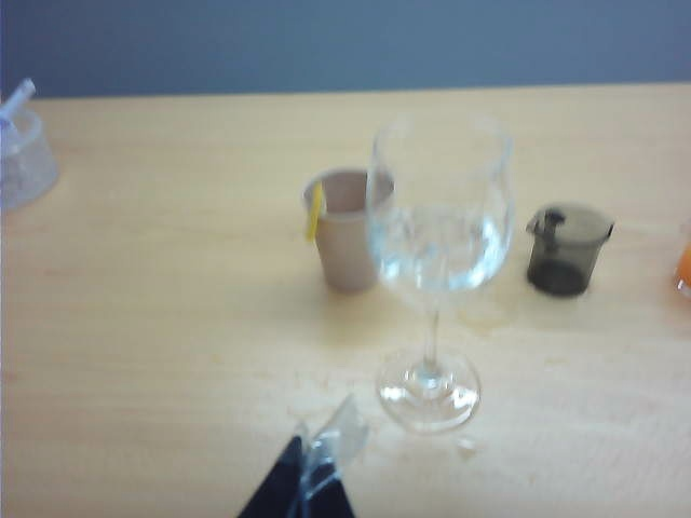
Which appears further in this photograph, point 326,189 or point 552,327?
point 326,189

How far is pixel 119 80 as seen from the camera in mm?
828

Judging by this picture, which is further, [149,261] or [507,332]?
[149,261]

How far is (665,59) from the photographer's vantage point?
0.727 meters

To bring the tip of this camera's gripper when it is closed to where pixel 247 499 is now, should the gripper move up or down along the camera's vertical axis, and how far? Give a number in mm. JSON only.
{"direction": "down", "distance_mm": 110}

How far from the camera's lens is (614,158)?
58.8 centimetres

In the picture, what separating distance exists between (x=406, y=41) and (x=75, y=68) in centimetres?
55.2

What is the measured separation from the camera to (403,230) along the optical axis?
24.3 cm

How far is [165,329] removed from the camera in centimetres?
42.1

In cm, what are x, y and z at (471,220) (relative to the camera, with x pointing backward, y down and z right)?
(-23.7, -1.9, 5.6)

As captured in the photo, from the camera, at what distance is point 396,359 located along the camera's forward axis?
0.378 meters

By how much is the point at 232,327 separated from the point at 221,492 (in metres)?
0.141

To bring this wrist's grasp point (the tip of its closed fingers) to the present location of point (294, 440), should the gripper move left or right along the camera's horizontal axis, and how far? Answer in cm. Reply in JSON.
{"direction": "left", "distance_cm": 3.0}

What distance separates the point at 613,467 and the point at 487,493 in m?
0.082

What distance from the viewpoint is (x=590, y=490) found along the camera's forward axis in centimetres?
29.6

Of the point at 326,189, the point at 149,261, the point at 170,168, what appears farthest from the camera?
the point at 170,168

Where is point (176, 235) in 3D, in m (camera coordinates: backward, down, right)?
(-0.525, -0.026, -0.190)

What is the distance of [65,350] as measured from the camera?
0.411 metres

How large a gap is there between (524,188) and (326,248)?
0.269 metres

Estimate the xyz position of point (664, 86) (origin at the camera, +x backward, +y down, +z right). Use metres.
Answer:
(-0.733, -0.259, 0.462)

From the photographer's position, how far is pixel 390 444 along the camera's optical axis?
32.7 centimetres

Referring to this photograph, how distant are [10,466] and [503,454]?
13.00 inches

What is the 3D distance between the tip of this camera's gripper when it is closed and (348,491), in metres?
0.235

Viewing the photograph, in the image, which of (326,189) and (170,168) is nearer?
(326,189)

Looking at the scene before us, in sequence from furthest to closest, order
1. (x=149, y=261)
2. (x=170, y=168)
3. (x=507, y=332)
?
(x=170, y=168)
(x=149, y=261)
(x=507, y=332)

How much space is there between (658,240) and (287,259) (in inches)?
14.00

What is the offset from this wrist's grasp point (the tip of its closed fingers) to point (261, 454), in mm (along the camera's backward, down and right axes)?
(-232, 92, -53)
